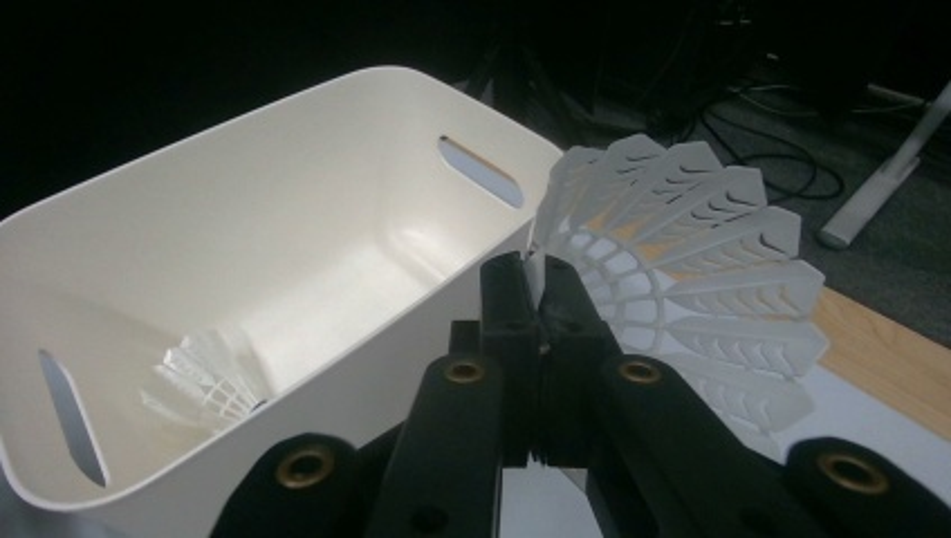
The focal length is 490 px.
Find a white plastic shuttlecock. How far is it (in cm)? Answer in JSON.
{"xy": [202, 391], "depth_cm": 28.9}
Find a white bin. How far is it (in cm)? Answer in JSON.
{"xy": [299, 229], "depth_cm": 36.2}
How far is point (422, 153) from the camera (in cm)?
36.1
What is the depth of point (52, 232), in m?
0.251
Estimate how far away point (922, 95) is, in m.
1.595
